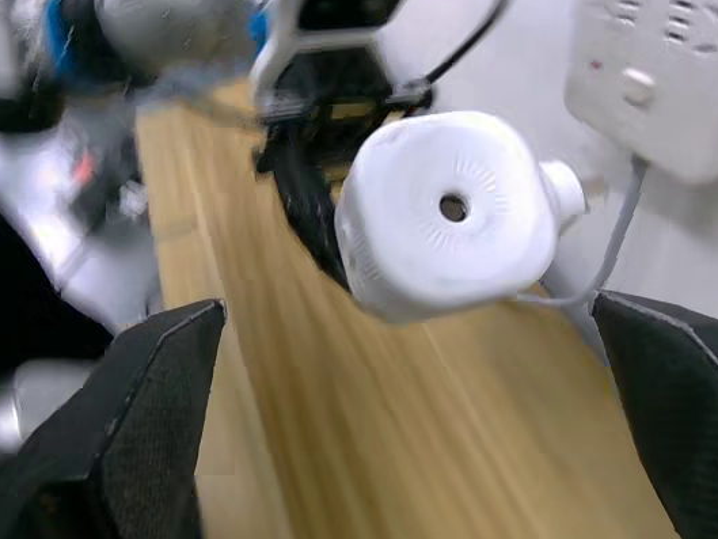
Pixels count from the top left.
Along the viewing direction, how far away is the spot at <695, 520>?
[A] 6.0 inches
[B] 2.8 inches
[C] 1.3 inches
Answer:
B
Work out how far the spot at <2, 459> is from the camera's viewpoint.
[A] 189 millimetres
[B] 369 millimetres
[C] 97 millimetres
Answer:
B
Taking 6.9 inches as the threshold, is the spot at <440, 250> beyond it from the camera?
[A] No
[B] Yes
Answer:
A
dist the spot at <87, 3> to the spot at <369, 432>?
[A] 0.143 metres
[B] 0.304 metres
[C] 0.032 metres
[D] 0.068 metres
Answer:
B
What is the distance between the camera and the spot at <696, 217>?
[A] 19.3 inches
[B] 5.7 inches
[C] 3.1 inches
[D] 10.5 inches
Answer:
D
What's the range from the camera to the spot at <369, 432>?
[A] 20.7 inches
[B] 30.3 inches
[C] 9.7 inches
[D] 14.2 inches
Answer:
D
